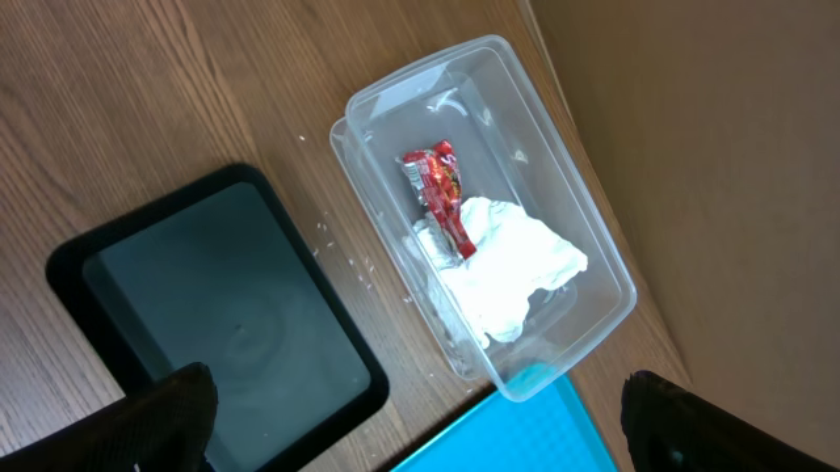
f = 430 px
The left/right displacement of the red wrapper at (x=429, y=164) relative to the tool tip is 0.8 centimetres right.
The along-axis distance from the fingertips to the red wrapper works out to 38.7 centimetres.
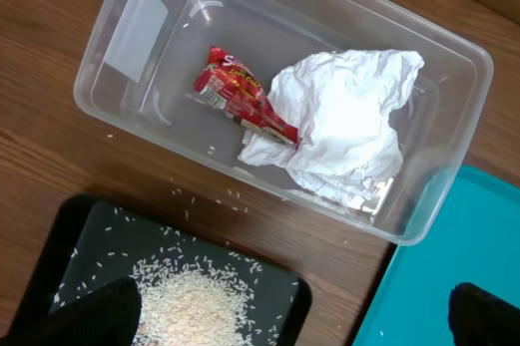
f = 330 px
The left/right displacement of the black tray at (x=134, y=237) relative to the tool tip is 18.1 centimetres left.
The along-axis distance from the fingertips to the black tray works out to 22.2 centimetres.
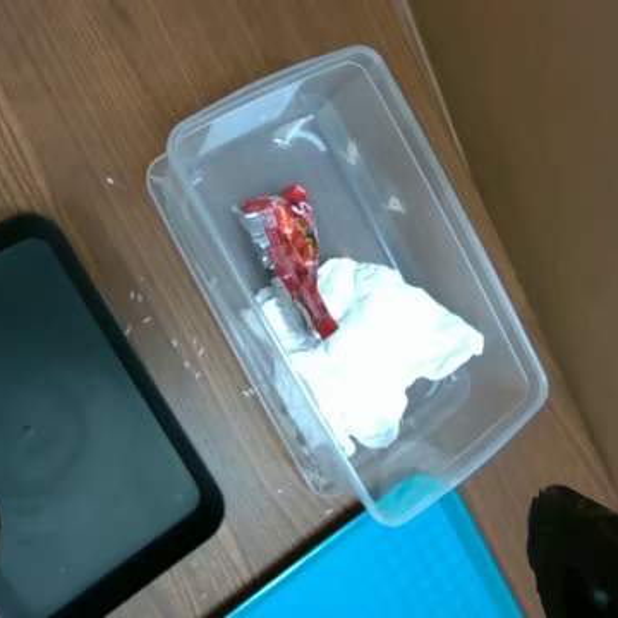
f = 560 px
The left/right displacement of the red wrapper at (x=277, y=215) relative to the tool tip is 0.8 centimetres right.
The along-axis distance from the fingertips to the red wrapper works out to 38.7 centimetres.
